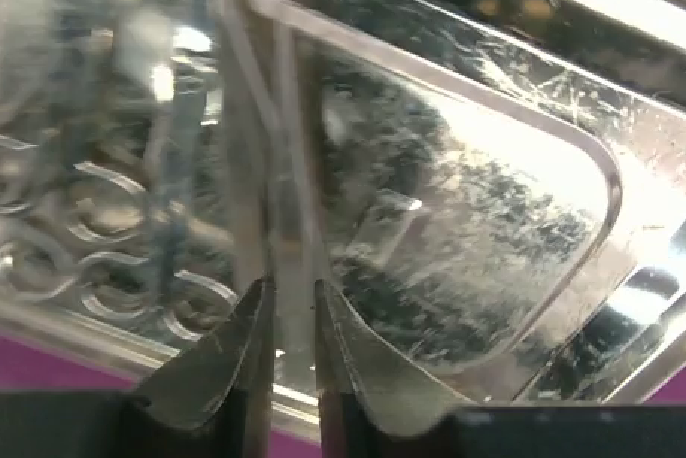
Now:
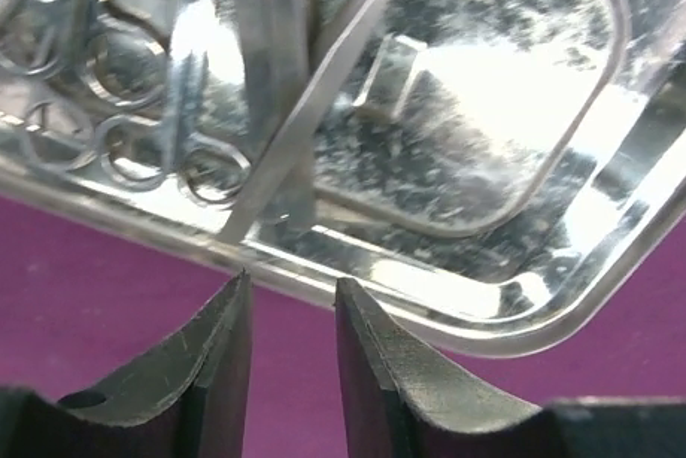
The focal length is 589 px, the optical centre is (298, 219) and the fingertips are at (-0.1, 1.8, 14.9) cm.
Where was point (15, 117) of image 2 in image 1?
out of view
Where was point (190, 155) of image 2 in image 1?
[175, 290]
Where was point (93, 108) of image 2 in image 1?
[72, 244]
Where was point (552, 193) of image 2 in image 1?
[540, 340]
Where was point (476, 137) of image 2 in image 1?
[464, 289]
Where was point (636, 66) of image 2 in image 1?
[630, 234]
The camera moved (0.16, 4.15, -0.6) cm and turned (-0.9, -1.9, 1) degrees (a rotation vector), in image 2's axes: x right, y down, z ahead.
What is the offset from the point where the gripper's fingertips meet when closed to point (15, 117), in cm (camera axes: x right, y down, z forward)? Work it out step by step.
Match in image 1: out of view, so can't triangulate
Depth by eye: about 19.3 cm
Right of the camera = (x - centre x) * depth / focal length = (15 - 298) * 19.3 / 589 = -9.3 cm
Down from the camera = (y - centre y) * depth / focal length = (117 - 219) * 19.3 / 589 = -3.3 cm
From the fingertips = (right, down, depth) - fingertips = (-9.3, -3.3, 19.3) - (-0.1, 1.8, 14.9) = (-9.2, -5.1, 4.4) cm
Between the fingers? no
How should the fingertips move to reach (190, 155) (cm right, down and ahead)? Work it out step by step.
Match in image 1: (175, 290)
Lens distortion: small
With the camera's turn undone = (175, 290) rotated by (0.9, 1.9, -1) degrees = (197, 282)
Disparity in y = 282 - 155 = 127 px
Pixels from centre = 282 - 219 = 63 px
Depth = (focal length * move down - pixels from centre * move ahead) / disparity = (589 * 4.15 - 63 * (-0.6)) / 127 = (2444.35 - (-37.8)) / 127 = 2482.15 / 127 = 19.5 cm
Right of the camera = (x - centre x) * depth / focal length = (190 - 298) * 19.5 / 589 = -3.6 cm
Down from the camera = (y - centre y) * depth / focal length = (155 - 219) * 19.5 / 589 = -2.1 cm
From the fingertips = (right, down, depth) - fingertips = (-3.6, -2.1, 19.5) - (-0.1, 1.8, 14.9) = (-3.5, -3.9, 4.6) cm
Between the fingers? no
